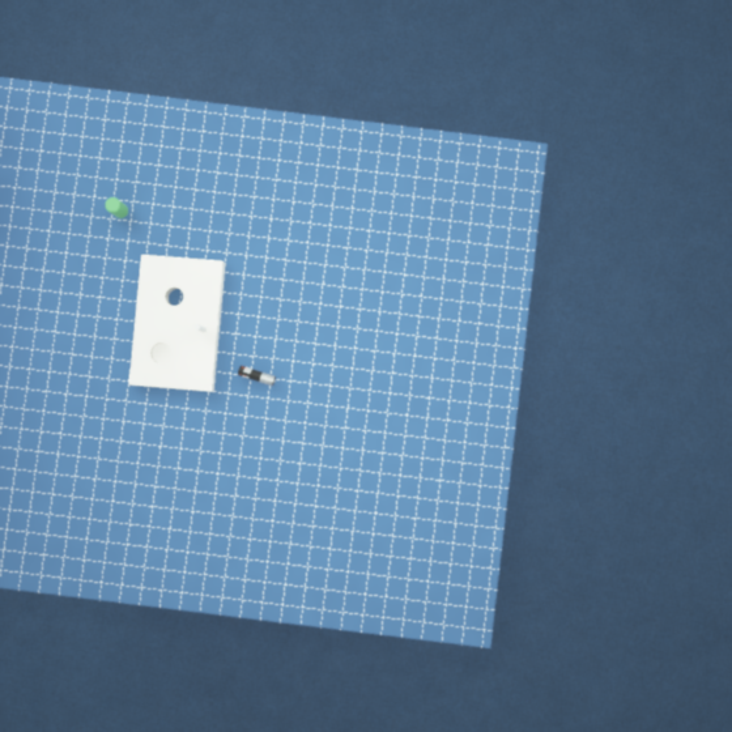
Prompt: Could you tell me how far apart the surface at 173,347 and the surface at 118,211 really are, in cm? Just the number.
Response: 20

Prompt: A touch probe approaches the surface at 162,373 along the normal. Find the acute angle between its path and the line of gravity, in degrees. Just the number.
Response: 0

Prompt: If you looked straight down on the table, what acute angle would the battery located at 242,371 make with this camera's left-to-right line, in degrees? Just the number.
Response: 18

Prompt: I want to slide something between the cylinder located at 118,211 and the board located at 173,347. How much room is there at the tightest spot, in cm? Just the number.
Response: 6

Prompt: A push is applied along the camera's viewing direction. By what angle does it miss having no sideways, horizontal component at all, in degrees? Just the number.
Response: 2

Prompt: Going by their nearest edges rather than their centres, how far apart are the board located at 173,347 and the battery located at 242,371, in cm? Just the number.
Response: 3

